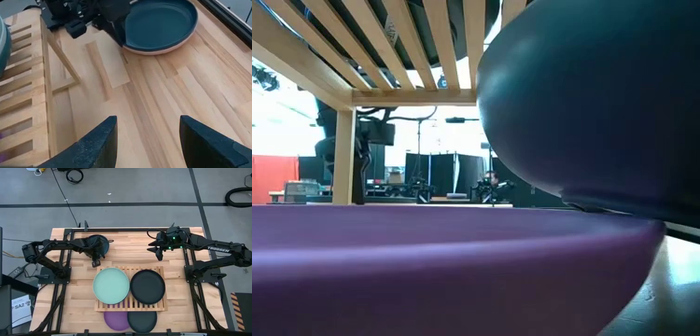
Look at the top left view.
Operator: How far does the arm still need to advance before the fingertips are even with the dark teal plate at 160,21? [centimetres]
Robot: It's 43.7 cm.
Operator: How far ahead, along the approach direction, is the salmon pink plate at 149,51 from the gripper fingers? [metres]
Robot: Estimated 0.345 m.
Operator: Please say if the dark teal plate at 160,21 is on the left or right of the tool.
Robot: Right, as far as I can tell.
